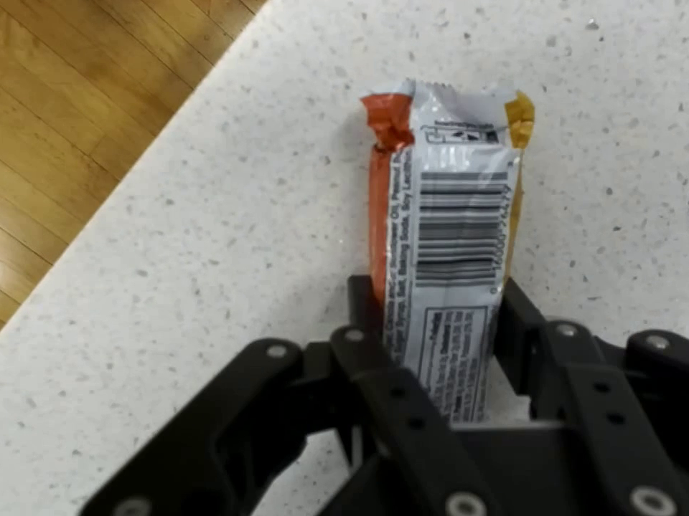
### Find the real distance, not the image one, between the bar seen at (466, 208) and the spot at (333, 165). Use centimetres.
4.8 cm

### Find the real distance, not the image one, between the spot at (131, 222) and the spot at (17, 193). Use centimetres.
102.0 cm

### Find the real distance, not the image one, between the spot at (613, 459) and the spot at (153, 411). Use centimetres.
16.0 cm

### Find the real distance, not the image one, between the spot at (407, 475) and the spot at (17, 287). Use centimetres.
120.8 cm

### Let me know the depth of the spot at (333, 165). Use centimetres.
16.4 cm

